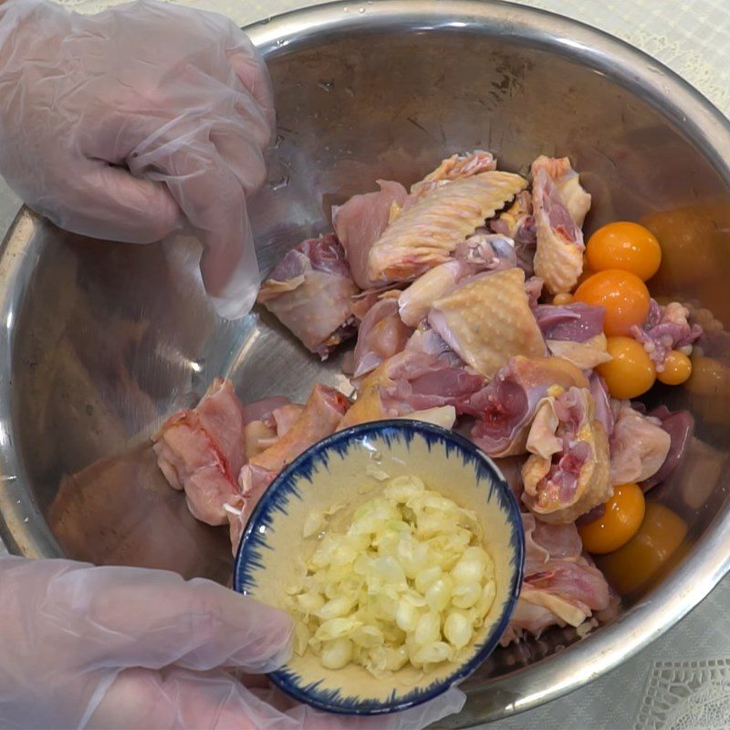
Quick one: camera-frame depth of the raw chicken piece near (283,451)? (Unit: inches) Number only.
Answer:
20.2
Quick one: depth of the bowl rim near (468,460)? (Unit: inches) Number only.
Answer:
17.3
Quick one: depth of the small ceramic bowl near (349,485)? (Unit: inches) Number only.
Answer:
18.0
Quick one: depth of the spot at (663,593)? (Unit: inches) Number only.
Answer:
16.6
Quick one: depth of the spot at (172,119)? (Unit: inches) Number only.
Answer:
18.8
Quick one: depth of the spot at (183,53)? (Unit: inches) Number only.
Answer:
19.2
